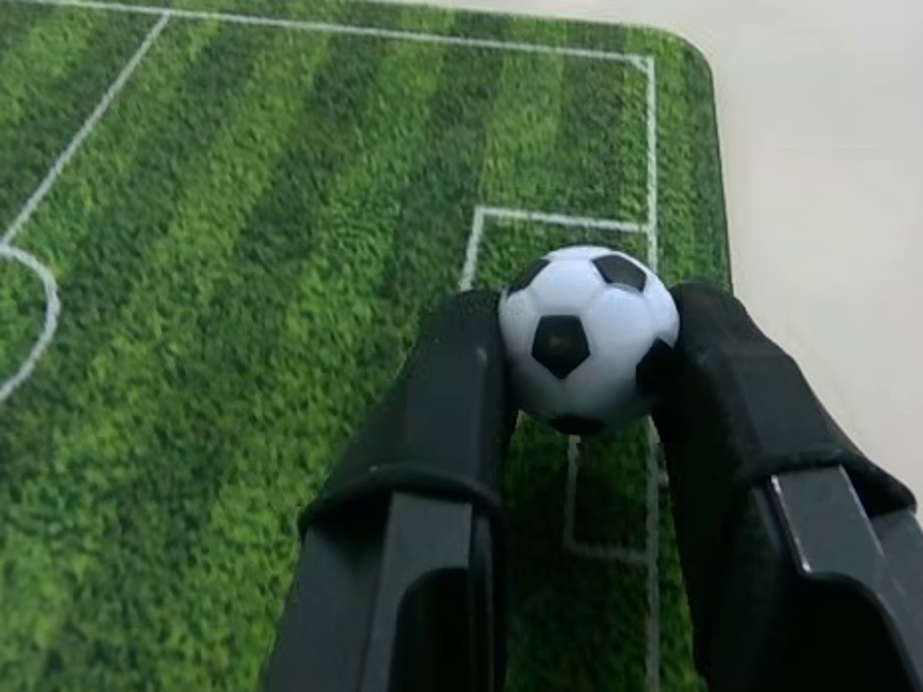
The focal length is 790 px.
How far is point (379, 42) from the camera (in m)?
0.167
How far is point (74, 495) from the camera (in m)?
0.101
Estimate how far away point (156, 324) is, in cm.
11.9
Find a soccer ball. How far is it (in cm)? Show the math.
Location: (589, 318)
Opposite edges: (574, 248), (611, 428)
Size in the image = √((611 - 574)² + (428 - 248)²) = 184 px
Physical size ≈ 2.1 cm
Depth = focal length · physical size / size in the image = 790 · 2.1 / 184 = 9.0 cm
